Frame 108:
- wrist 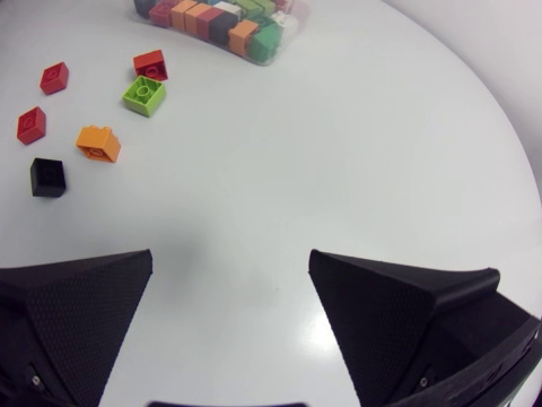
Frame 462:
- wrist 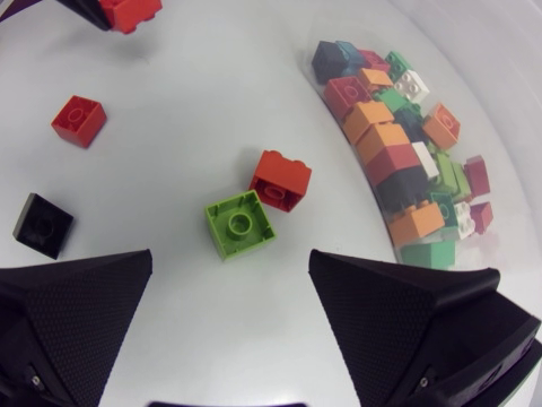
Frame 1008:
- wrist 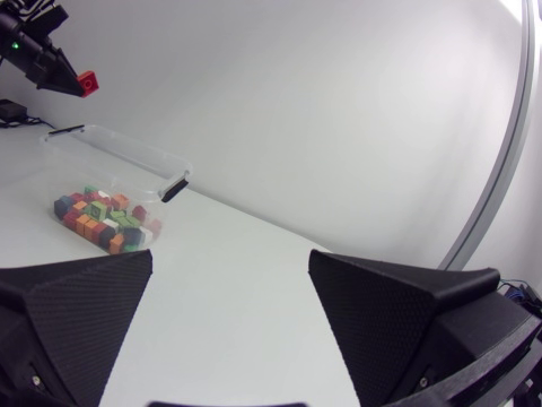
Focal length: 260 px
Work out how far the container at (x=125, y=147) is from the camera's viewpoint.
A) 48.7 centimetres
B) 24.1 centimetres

A) 48.7 centimetres

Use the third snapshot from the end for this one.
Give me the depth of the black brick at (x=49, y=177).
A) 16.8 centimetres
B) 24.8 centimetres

A) 16.8 centimetres

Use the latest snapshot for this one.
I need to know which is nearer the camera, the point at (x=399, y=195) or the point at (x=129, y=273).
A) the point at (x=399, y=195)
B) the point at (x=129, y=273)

B) the point at (x=129, y=273)

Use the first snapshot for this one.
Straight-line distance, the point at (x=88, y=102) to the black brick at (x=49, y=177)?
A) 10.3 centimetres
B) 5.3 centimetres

A) 10.3 centimetres

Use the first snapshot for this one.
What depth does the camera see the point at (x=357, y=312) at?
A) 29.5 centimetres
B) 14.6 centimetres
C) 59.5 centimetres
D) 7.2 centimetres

D) 7.2 centimetres

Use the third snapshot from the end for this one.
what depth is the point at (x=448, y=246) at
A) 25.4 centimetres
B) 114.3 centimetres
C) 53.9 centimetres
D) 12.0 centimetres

A) 25.4 centimetres

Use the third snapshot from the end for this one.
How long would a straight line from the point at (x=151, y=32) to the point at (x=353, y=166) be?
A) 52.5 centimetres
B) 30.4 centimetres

B) 30.4 centimetres

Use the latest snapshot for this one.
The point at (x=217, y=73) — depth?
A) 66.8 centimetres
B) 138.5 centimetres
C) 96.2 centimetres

A) 66.8 centimetres

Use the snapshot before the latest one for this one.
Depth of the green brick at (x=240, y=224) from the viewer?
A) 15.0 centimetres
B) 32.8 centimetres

A) 15.0 centimetres

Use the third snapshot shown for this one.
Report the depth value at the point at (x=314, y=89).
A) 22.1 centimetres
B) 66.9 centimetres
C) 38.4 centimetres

B) 66.9 centimetres

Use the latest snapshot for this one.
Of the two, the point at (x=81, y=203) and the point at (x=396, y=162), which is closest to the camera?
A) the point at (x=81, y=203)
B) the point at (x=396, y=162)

A) the point at (x=81, y=203)

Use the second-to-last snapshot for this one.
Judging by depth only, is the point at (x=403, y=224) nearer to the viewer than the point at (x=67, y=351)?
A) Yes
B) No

B) No

